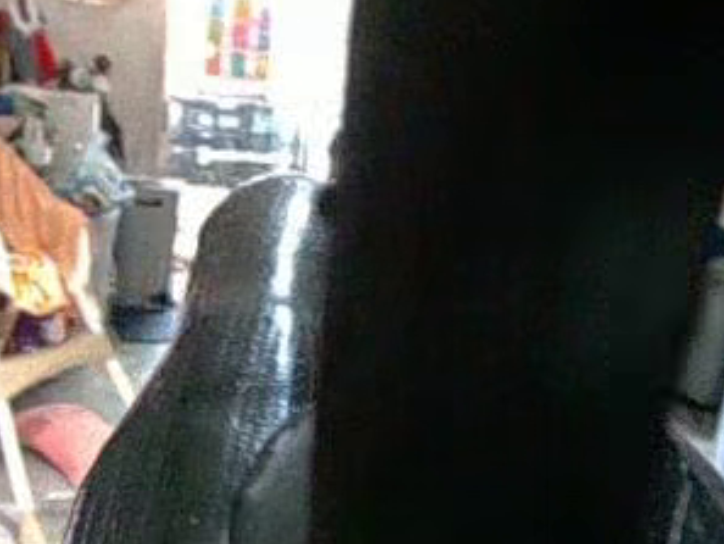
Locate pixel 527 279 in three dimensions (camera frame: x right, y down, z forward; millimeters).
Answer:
(9, 0, 55)

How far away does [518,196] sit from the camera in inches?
2.11

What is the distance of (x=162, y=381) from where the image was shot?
3.27 inches

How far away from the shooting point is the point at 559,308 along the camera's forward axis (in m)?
0.056

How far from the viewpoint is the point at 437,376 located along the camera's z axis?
2.25 inches

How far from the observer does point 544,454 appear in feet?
0.192

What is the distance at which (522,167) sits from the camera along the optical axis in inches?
2.09

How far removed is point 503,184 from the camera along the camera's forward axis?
0.176 feet

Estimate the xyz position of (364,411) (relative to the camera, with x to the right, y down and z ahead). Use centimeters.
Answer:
(0.0, 0.8, 5.9)

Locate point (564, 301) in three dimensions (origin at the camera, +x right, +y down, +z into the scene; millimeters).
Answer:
(11, 2, 56)

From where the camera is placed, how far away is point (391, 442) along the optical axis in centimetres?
5.9

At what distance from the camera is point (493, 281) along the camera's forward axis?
0.055m
